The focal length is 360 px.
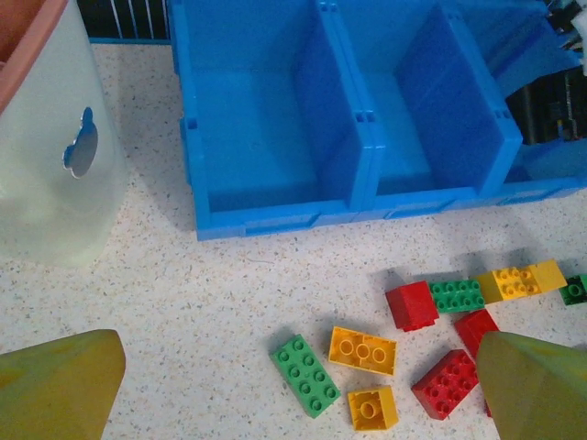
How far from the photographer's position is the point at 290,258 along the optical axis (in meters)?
0.367

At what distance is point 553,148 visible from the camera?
1.470ft

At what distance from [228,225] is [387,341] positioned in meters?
0.181

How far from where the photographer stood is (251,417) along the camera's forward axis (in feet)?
1.002

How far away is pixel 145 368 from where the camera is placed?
302mm

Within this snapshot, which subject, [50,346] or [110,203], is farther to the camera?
[110,203]

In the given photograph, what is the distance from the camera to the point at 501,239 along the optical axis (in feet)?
1.429

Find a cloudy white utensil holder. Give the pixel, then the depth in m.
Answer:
[55,156], 0.207 m

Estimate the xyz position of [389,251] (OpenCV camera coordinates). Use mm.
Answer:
(106, 36, 396)

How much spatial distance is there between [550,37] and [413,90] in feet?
0.567

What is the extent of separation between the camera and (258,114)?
1.390ft

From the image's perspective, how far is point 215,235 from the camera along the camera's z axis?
31.8 centimetres

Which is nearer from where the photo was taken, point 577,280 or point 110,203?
point 110,203

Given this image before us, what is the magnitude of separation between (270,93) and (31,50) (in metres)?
0.300

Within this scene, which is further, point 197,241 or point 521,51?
point 521,51

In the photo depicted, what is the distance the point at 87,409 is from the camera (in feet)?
0.261

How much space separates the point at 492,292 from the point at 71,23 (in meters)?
0.418

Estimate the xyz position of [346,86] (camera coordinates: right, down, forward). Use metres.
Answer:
(0.048, -0.121, 0.323)
